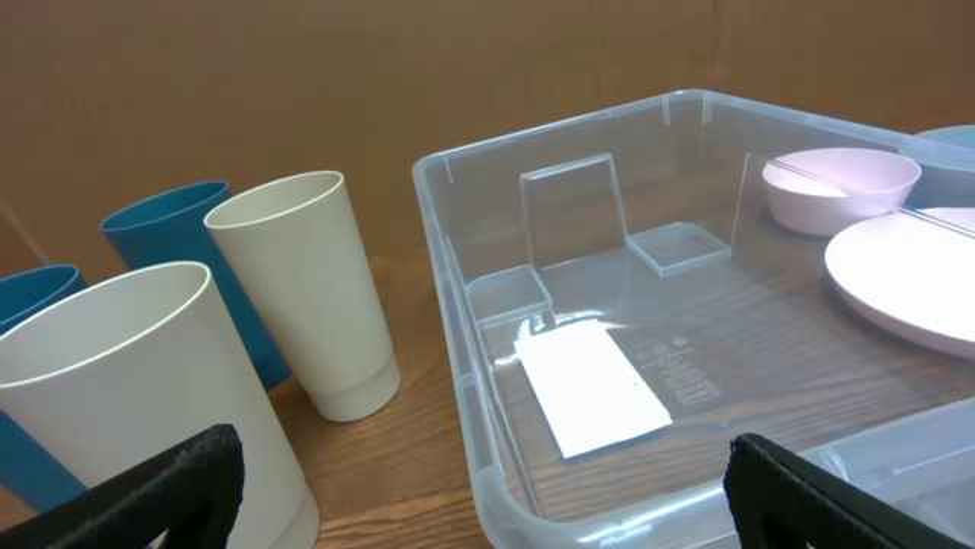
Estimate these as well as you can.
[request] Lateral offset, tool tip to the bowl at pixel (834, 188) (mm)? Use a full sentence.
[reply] The lateral offset of the bowl at pixel (834, 188) from the gripper fingertips is 218 millimeters to the right.
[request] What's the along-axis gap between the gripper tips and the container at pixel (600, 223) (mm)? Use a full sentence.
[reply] The approach depth from the fingertips to the container at pixel (600, 223) is about 373 millimeters.
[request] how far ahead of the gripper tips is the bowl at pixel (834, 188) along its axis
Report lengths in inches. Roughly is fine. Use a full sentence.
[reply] The along-axis distance from the fingertips to the bowl at pixel (834, 188) works out to 9 inches.
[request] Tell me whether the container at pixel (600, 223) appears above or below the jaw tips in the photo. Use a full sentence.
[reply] The container at pixel (600, 223) appears above the jaw tips in the photo.
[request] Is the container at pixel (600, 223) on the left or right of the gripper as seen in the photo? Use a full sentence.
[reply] The container at pixel (600, 223) is positioned to the gripper's right.
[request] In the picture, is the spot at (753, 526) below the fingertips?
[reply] Yes.
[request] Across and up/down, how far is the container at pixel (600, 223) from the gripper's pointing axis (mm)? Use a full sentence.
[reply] The in-plane displacement from the gripper axis to the container at pixel (600, 223) amounts to 105 millimeters to the right and 90 millimeters down.
